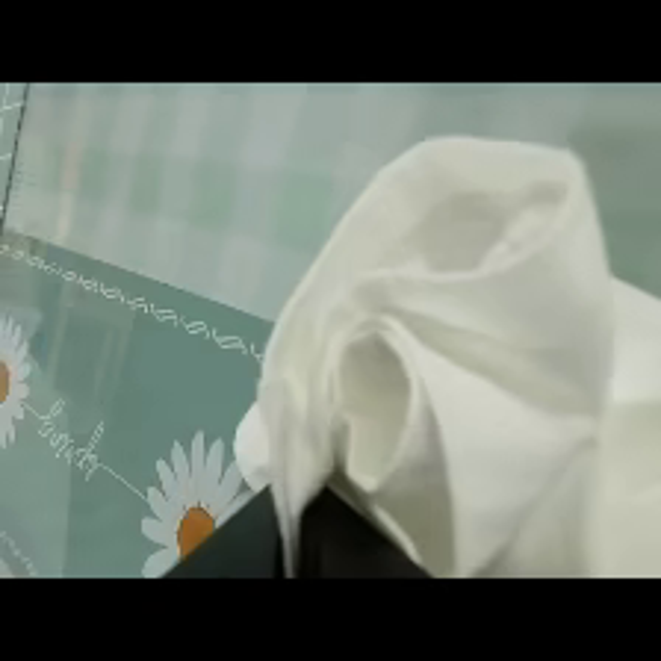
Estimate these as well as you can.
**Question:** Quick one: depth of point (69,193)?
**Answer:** About 50.6 cm

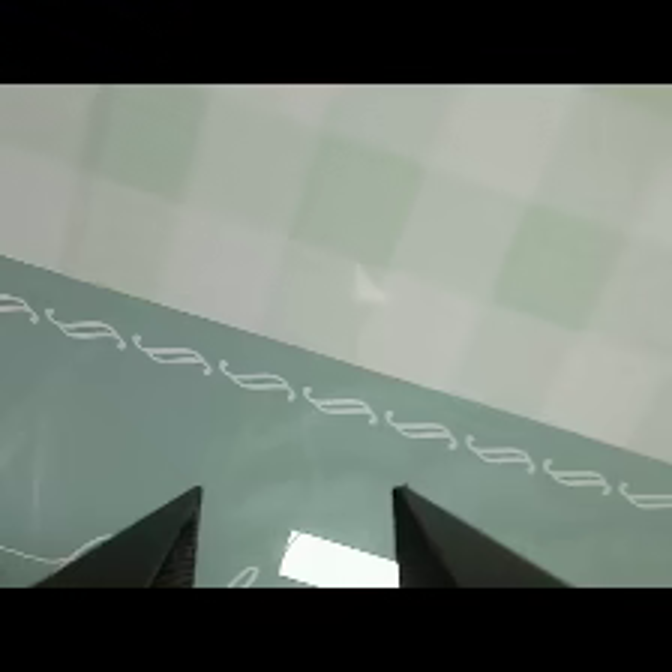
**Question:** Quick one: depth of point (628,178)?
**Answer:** About 25.3 cm

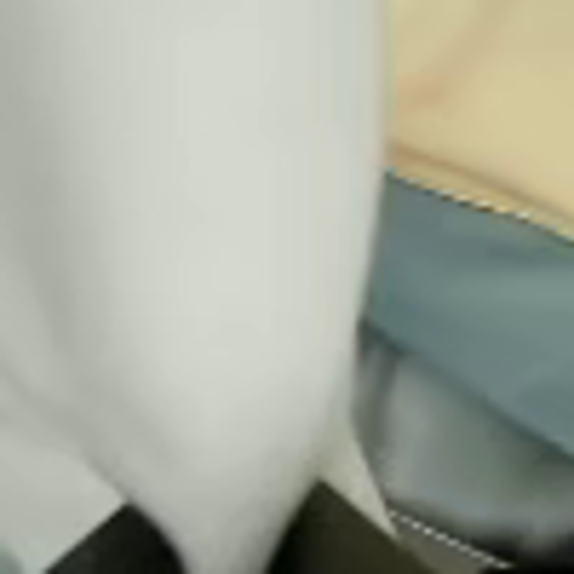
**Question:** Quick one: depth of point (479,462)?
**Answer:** About 46.6 cm

